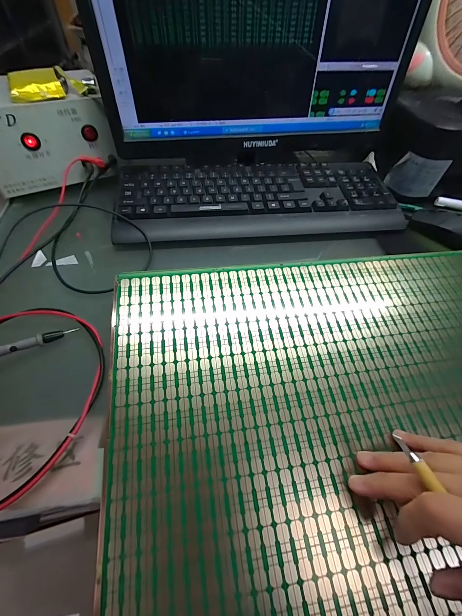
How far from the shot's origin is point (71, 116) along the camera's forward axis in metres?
0.37

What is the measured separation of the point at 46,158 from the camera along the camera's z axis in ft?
1.29

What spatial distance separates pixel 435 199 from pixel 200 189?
413 mm

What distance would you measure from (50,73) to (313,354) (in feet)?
1.74

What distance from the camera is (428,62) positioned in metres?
0.41

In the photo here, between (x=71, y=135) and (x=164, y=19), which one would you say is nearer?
(x=71, y=135)

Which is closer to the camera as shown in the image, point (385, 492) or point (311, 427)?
point (385, 492)

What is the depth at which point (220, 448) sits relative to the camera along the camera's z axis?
0.863 feet

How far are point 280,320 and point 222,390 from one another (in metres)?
0.12

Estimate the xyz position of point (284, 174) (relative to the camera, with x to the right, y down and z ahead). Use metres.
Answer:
(0.087, -0.219, 0.427)

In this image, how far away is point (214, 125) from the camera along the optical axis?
39.1 cm

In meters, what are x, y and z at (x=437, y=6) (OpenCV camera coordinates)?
(0.301, -0.440, 0.378)

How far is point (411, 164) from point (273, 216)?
0.25m

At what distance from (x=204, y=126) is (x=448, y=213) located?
39.0 cm

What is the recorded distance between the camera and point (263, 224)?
39.4cm

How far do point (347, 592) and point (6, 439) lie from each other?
314 mm

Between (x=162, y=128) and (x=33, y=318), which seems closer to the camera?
(x=33, y=318)

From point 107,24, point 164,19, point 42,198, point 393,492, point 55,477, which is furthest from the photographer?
point 164,19

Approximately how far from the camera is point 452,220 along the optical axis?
381mm

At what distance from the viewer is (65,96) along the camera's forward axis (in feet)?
1.17

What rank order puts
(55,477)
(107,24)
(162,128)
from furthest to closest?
1. (162,128)
2. (107,24)
3. (55,477)

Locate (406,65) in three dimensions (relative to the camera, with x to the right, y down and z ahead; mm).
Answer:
(256, -354, 378)

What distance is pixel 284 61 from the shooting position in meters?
0.71
